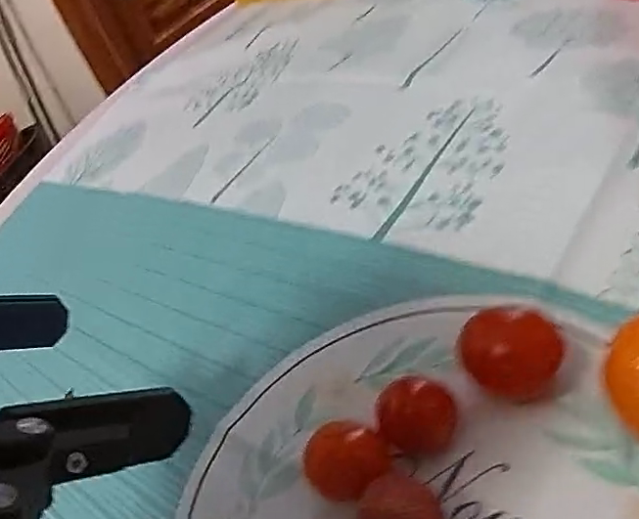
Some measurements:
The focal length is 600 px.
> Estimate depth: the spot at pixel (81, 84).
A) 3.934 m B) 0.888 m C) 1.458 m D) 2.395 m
C
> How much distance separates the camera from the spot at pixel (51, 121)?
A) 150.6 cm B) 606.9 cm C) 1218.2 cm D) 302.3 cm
A
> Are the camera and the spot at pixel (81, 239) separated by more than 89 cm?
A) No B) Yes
A
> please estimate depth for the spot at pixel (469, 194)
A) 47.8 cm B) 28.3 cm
B
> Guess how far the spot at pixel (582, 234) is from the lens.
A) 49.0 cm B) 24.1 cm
B
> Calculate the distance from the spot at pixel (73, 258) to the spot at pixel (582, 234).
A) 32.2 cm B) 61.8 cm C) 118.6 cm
A
